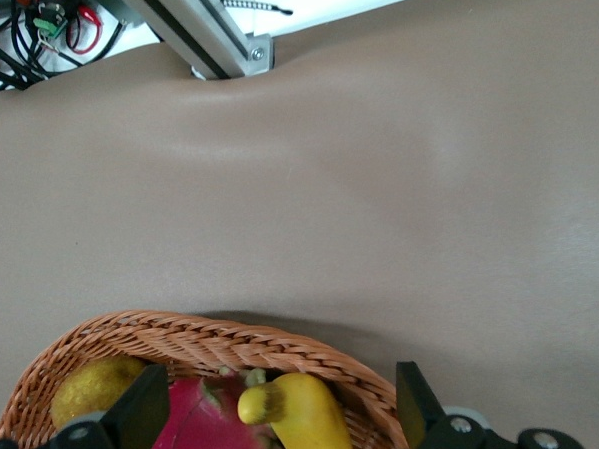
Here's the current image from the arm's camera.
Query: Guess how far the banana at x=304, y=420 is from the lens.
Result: 20.6 cm or so.
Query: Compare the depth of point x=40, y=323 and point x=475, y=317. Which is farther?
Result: It's point x=40, y=323.
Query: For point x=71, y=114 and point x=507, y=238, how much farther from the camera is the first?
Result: It's 16.0 cm farther away.
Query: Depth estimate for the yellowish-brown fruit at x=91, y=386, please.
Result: About 26.6 cm.
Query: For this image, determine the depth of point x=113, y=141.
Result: I'd estimate 39.5 cm.
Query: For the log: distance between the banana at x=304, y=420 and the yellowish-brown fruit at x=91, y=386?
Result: Around 15.8 cm, point to point.
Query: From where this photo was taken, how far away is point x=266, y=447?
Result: Its depth is about 21.8 cm.
